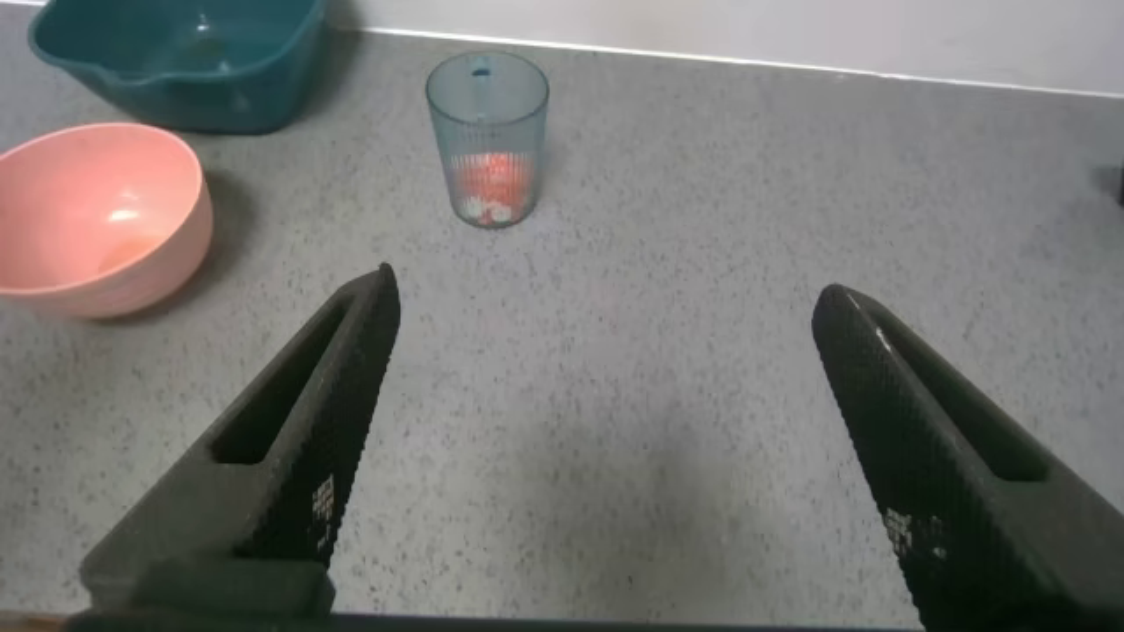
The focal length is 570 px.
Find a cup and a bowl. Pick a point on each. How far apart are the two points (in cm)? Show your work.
Cup: pixel (487, 136), depth ≈ 37.6 cm
Bowl: pixel (92, 215), depth ≈ 41.3 cm
Gap across the image ≈ 29.8 cm
Depth gap = 41.3 - 37.6 = 3.7 cm
Total distance = √(gap across the image² + depth gap²) = √(29.8² + 3.7²) = 30.0 cm
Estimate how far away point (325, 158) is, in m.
0.494
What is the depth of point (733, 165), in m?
0.518
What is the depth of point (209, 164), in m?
0.483
